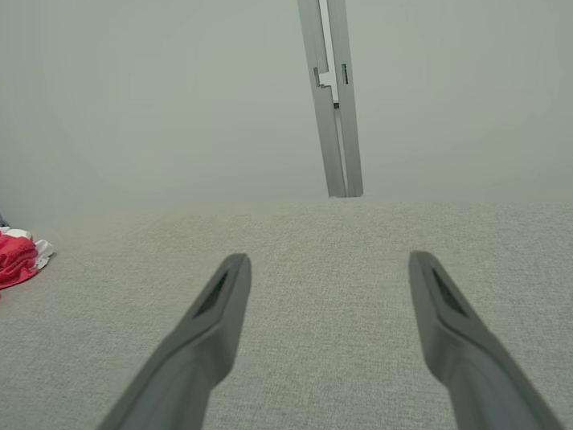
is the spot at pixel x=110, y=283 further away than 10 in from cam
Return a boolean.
true
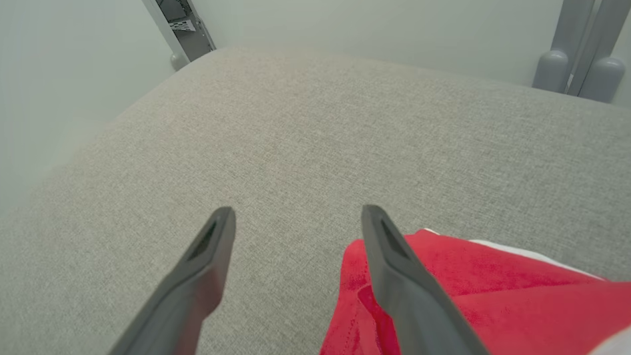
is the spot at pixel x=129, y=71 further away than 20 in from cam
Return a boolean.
true
